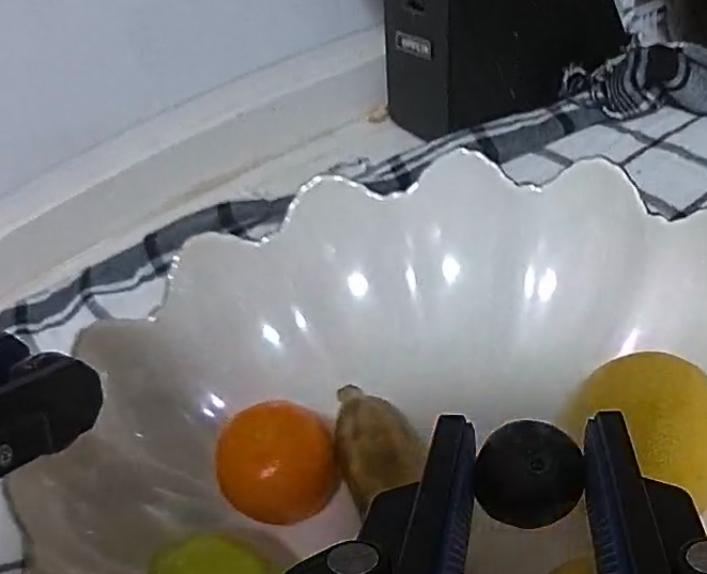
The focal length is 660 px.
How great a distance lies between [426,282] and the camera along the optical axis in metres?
0.283

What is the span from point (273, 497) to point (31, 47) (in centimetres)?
33.5

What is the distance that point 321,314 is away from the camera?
28.9 centimetres

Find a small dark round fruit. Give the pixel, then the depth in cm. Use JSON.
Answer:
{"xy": [532, 474], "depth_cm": 11.4}

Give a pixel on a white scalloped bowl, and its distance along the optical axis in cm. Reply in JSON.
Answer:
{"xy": [476, 252], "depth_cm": 27.6}

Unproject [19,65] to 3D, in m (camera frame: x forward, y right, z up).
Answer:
(0.385, -0.232, 0.139)

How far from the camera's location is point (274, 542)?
23.2 cm

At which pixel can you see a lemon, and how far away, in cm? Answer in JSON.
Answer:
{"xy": [658, 423], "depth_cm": 16.9}

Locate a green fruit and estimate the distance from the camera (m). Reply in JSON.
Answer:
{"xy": [209, 568], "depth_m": 0.182}

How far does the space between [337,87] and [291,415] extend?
307 mm

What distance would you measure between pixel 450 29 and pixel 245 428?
26.2 centimetres

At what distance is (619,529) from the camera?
8.3cm

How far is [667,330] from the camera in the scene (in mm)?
229

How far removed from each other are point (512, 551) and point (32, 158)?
394mm

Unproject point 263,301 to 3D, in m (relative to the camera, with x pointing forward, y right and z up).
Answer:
(0.286, -0.039, -0.007)

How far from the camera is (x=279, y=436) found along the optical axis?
0.738 ft

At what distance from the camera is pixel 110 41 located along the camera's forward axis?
404 millimetres

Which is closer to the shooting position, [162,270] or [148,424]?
[148,424]

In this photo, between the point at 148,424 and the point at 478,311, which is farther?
the point at 478,311

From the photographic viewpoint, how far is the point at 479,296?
0.907 ft

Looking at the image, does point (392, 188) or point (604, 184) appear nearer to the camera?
point (604, 184)
